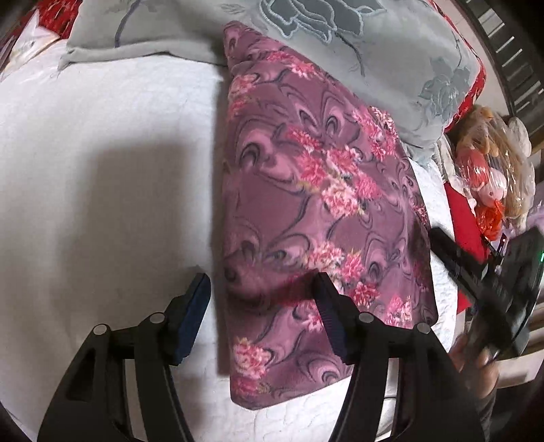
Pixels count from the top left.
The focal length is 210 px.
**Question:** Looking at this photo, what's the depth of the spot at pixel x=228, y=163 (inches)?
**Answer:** 4.8 inches

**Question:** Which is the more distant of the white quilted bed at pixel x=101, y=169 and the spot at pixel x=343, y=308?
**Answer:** The white quilted bed at pixel x=101, y=169

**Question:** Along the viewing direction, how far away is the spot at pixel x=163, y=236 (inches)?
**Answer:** 4.5 inches

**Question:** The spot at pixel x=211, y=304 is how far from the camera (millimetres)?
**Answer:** 118 millimetres

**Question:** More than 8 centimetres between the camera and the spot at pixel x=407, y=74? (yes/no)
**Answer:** Yes

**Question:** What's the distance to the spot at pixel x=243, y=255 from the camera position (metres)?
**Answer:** 0.106 metres

